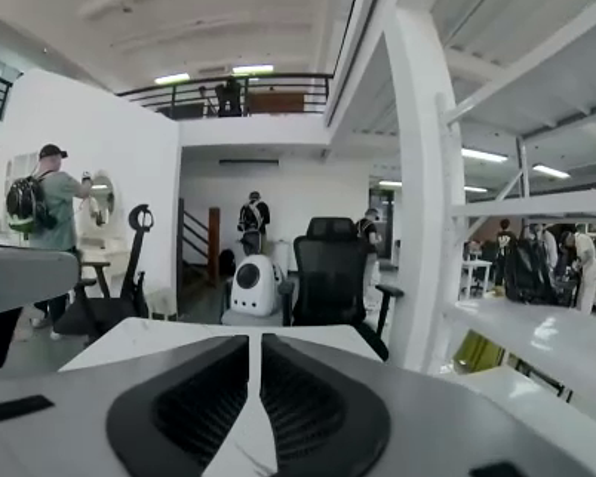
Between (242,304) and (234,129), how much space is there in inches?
117.92

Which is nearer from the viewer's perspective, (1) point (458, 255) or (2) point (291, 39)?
(1) point (458, 255)

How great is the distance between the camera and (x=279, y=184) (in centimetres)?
449.5

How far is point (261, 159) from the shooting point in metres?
4.267

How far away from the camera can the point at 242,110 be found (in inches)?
137.31

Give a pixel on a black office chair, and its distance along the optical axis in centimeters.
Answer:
(332, 267), 151.9 centimeters

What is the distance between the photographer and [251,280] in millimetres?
1437

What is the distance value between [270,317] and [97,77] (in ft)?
26.877

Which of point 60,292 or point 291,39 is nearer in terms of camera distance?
point 60,292

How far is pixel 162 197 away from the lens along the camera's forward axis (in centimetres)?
186.4

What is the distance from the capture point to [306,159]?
452.2cm

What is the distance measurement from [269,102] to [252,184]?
5.402 ft

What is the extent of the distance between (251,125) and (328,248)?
108.84 inches

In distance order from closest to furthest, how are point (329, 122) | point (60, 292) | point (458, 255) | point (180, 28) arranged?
1. point (60, 292)
2. point (458, 255)
3. point (329, 122)
4. point (180, 28)

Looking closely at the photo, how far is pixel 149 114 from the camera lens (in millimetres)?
1780

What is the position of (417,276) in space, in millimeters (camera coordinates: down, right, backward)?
(178, 561, -1013)

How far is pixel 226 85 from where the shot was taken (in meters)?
3.412

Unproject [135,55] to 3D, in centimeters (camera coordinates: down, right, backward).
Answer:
(-523.0, -439.3, -410.0)
